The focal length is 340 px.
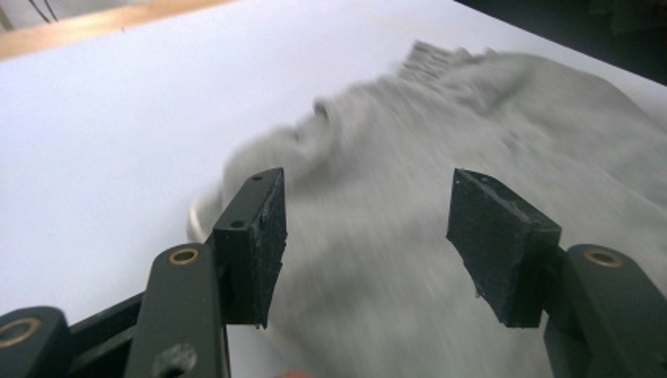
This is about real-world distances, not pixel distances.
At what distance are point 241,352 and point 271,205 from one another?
0.364 feet

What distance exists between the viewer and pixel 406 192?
0.777ft

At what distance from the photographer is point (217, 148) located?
256mm

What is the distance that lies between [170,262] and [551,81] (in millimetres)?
384

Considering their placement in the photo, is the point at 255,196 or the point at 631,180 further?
the point at 631,180

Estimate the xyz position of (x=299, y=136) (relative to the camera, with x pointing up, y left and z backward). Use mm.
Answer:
(40, 26, -260)

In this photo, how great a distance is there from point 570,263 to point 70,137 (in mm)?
308

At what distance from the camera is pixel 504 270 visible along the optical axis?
7.8 centimetres

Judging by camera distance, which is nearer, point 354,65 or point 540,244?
point 540,244

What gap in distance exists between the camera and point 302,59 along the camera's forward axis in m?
0.350

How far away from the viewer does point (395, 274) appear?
0.658 feet

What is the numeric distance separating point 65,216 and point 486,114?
12.98 inches

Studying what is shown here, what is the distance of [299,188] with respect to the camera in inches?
9.12

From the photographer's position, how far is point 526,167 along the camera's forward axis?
262 millimetres

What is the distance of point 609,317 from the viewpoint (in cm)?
5.2

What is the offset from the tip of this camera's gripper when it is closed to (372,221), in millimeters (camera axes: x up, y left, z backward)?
(-19, -15, -110)

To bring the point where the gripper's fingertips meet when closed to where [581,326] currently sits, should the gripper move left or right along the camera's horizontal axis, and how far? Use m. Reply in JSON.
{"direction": "right", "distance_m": 0.034}

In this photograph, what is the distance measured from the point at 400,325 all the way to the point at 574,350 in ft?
0.422

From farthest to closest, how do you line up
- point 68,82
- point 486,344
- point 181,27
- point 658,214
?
point 181,27 > point 68,82 > point 658,214 > point 486,344

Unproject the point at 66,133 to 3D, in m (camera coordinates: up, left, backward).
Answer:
(0.042, 0.199, -0.253)

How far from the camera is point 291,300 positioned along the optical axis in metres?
0.185

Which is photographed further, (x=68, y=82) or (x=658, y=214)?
(x=68, y=82)

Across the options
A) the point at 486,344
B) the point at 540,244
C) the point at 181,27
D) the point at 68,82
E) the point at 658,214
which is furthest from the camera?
the point at 181,27

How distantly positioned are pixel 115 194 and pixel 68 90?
0.134 meters

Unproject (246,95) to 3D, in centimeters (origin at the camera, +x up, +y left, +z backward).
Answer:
(8.3, 7.7, -30.2)

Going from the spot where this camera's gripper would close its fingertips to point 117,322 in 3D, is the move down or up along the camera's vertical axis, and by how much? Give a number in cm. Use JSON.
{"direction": "down", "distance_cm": 2.3}

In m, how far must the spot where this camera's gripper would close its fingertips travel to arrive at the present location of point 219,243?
0.053
